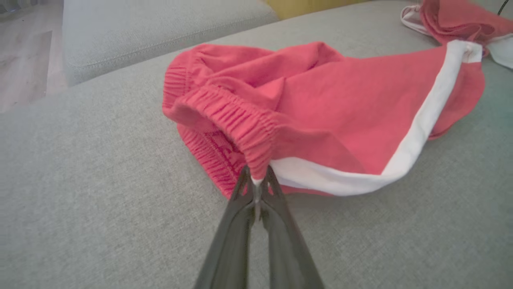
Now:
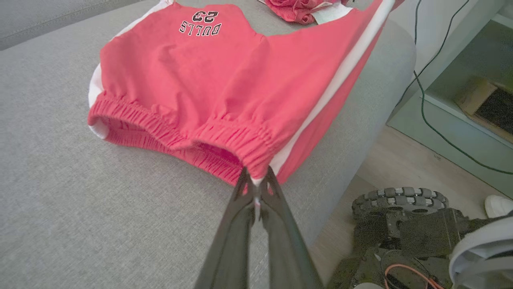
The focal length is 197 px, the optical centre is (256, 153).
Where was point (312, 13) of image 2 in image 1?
[487, 45]
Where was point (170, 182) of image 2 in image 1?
[364, 275]
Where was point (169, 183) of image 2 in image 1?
[363, 276]
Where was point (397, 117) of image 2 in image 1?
out of view
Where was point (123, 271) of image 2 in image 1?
out of view
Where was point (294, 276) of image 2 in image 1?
on the gripper
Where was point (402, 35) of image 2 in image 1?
out of view
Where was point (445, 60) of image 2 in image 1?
out of view
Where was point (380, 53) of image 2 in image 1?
out of view
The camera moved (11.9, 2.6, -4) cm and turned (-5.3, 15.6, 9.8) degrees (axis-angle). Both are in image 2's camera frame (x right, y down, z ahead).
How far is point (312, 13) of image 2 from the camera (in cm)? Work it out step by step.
In image 1: (487, 45)
Lens distortion: too large to triangulate
Estimated depth ≈ 35.7 cm
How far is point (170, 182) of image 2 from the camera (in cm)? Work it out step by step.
In image 1: (364, 275)
Lens distortion: small
Corrected for the turn = (364, 275) rotated by (5.3, -15.6, -9.8) degrees = (313, 227)
Shift in x = 313 - 170 = 143 px
Pixels from centre = 313 - 256 = 57 px
Depth = (focal length * move right - pixels from centre * move ahead) / shift = (197 * 11.9 - 57 * (-4)) / 143 = (2344.3 - (-228)) / 143 = 2572.3 / 143 = 18.0 cm
